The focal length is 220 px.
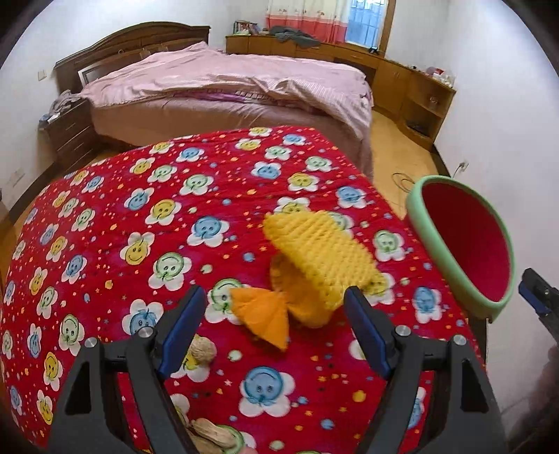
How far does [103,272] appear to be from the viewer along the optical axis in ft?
0.493

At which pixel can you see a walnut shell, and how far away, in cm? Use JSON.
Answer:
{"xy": [202, 352], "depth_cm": 12.4}

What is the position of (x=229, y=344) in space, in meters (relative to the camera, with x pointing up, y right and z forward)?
(-0.079, -0.033, 0.132)

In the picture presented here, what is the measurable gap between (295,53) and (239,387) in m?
3.320

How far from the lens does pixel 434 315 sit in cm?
15.0

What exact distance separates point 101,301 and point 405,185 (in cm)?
161.6

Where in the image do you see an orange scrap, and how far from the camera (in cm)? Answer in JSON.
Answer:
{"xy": [261, 314], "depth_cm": 13.4}

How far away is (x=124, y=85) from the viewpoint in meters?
0.943

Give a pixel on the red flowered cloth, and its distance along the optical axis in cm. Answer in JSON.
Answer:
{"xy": [139, 226], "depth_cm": 18.7}

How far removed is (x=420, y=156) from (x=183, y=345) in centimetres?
228.9

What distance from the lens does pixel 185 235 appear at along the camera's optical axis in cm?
18.8

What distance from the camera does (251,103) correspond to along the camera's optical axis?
72.8cm

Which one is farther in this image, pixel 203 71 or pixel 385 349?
pixel 203 71

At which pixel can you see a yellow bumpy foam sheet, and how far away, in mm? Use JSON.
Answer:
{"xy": [321, 251], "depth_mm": 148}

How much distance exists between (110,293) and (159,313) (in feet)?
0.178

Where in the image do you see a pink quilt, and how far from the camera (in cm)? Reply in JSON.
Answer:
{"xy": [224, 80], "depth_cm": 75.0}

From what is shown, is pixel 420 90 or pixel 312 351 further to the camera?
pixel 420 90

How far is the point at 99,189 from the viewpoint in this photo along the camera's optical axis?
22.0 centimetres

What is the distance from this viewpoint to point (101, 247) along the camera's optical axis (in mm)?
167

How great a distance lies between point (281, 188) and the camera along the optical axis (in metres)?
0.240

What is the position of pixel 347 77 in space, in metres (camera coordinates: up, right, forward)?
(1.000, 0.456, 1.087)

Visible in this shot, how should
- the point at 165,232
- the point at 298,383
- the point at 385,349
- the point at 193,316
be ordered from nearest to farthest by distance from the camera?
the point at 385,349
the point at 193,316
the point at 298,383
the point at 165,232
